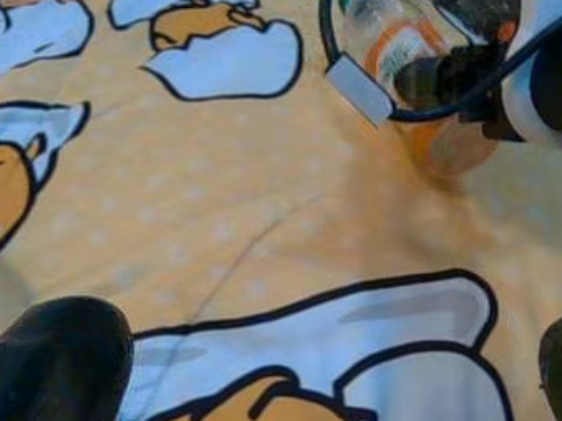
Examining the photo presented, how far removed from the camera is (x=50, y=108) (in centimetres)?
48.5

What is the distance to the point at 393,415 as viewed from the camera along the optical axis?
0.321 m

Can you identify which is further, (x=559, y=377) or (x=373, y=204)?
(x=373, y=204)

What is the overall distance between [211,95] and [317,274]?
191mm

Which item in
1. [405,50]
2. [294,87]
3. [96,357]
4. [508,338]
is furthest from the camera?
[294,87]

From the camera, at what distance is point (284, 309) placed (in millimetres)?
350

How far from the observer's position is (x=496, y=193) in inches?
16.74

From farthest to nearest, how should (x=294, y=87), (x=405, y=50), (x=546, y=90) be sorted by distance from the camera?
(x=294, y=87), (x=405, y=50), (x=546, y=90)

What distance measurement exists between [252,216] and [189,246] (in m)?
0.043

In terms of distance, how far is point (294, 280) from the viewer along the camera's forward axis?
363mm

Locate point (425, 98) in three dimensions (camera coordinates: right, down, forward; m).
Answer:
(0.080, -0.061, 0.386)

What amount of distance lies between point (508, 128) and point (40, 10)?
1.474 feet

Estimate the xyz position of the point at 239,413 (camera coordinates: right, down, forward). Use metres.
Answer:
(-0.019, 0.095, 0.308)

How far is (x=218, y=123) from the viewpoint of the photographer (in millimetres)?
472

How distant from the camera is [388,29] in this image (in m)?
0.435

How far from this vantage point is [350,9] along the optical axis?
467 millimetres

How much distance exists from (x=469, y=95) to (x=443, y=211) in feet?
0.313

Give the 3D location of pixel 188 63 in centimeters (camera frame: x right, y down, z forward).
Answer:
(-7.2, -11.2, 53.7)

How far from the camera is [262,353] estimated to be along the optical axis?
33.0 centimetres

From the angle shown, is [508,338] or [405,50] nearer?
[508,338]

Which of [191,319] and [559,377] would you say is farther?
[191,319]

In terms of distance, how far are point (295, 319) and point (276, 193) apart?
0.096m

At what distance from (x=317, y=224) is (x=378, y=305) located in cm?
6.5
